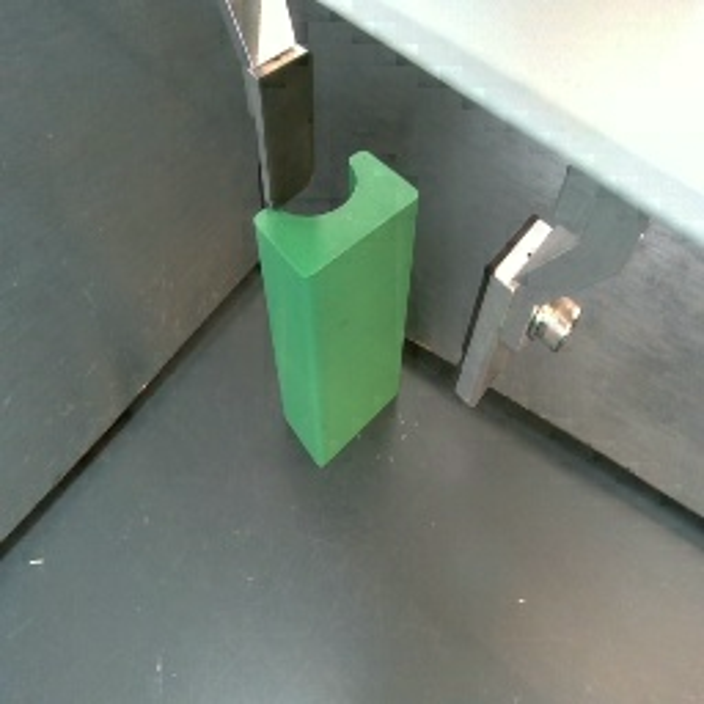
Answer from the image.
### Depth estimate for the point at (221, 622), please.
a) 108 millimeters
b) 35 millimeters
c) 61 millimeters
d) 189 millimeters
d) 189 millimeters

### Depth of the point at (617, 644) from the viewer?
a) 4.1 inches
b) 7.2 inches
b) 7.2 inches

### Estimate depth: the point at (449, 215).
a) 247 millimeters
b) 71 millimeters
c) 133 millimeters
a) 247 millimeters

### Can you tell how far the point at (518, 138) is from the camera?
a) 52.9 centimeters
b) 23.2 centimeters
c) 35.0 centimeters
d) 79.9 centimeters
b) 23.2 centimeters

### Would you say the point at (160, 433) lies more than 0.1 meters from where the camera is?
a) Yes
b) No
a) Yes

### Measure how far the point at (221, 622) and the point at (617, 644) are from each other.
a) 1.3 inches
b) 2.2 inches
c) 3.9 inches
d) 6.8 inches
d) 6.8 inches

